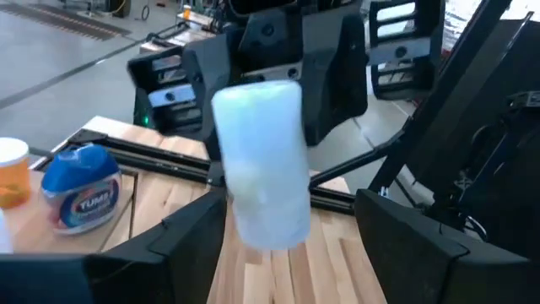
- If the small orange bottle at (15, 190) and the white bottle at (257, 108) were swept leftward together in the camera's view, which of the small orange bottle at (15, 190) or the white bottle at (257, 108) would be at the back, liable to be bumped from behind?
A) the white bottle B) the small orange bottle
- A) the white bottle
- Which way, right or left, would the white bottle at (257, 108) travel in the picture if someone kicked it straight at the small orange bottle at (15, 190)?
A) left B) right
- A) left
